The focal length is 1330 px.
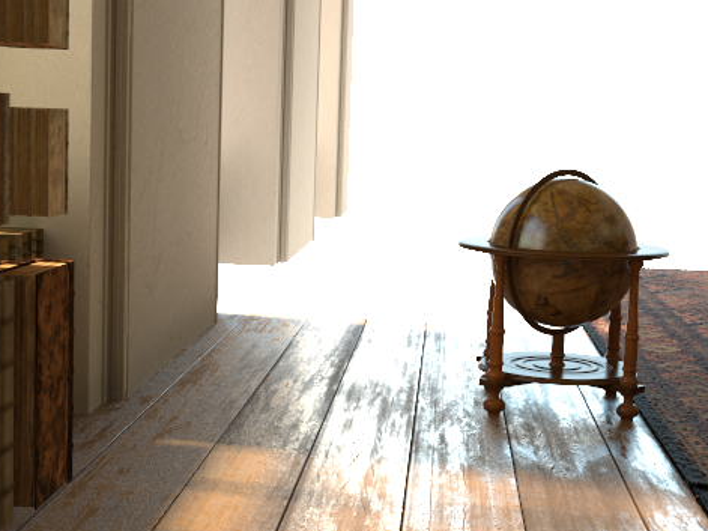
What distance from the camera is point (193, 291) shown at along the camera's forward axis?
998 cm

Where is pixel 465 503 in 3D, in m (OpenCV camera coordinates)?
(0.50, 1.07, 5.96)

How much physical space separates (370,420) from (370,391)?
31.6 inches

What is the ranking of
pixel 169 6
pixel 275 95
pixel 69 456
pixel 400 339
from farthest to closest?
pixel 275 95, pixel 400 339, pixel 169 6, pixel 69 456

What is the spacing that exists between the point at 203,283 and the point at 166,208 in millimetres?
1580

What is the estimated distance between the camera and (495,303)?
25.4 ft

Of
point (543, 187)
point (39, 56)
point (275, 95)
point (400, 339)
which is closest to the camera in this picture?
point (39, 56)

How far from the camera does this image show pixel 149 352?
28.2 ft

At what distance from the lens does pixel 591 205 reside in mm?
7736

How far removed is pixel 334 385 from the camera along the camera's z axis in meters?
8.50

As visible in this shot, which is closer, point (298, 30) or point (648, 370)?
point (648, 370)

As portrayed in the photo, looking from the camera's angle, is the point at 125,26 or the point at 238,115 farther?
the point at 238,115

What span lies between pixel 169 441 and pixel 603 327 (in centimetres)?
531

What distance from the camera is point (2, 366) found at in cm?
311

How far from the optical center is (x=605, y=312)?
7.92 metres

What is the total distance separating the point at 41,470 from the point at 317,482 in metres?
3.01

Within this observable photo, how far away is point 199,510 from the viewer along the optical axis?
18.8 ft

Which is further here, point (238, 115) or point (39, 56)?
point (238, 115)

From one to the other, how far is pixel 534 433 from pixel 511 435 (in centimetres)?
14

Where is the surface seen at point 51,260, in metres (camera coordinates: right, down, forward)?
(-0.80, -0.01, 3.55)

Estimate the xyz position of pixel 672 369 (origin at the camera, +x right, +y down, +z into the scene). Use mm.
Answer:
(2253, 734, 9329)

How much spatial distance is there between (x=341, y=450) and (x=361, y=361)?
257 centimetres

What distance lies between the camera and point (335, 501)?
5911 millimetres
